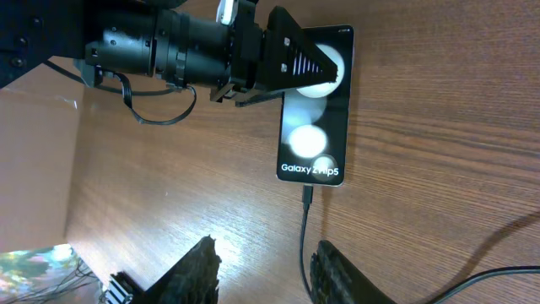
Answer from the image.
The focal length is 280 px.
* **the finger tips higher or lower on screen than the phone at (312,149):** lower
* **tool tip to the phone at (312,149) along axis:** 19.0 centimetres
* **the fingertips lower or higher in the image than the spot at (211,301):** higher
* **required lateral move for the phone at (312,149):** right
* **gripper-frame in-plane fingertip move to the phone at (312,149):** right: 4.6 centimetres, down: 4.6 centimetres
